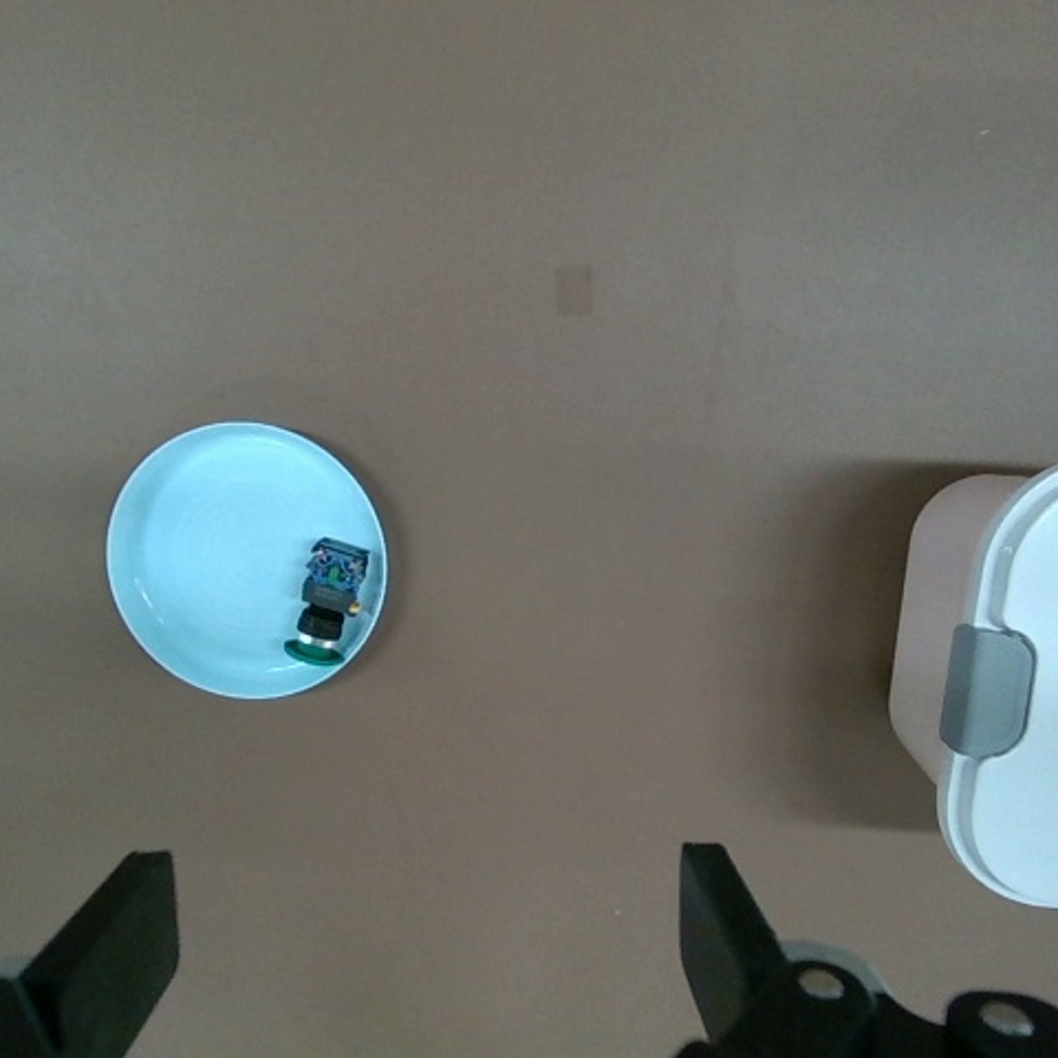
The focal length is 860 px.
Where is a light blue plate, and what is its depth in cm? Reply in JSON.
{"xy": [219, 519], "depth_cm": 56.8}
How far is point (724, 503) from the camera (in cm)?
55.6
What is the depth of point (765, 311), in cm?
53.5
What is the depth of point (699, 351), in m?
0.54
